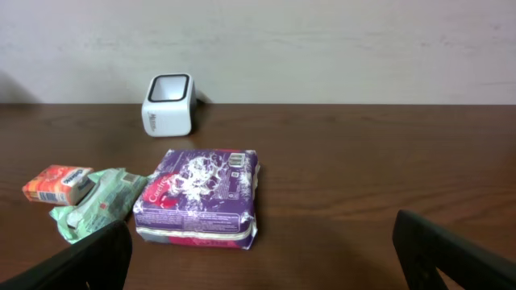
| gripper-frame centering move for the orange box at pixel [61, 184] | left by 250 mm, then down by 115 mm |
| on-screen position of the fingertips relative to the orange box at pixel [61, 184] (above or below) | below |
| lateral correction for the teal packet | left by 170 mm |
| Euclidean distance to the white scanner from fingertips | 413 mm |
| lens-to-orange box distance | 333 mm |
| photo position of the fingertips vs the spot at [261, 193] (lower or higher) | lower |
